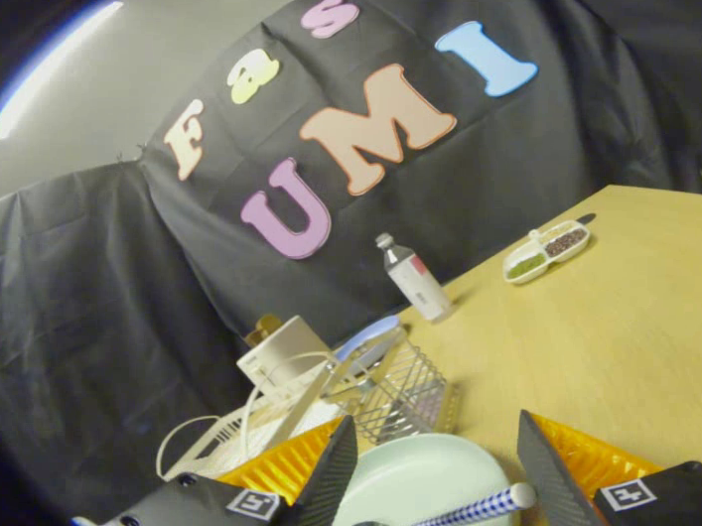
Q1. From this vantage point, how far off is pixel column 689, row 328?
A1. 5.1 in.

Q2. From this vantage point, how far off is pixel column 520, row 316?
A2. 13.6 in.

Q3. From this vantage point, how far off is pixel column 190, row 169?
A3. 44.3 in.

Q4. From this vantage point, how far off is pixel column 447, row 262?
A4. 33.8 in.

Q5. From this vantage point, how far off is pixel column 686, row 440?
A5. 2.7 in.

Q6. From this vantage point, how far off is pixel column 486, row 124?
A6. 27.2 in.

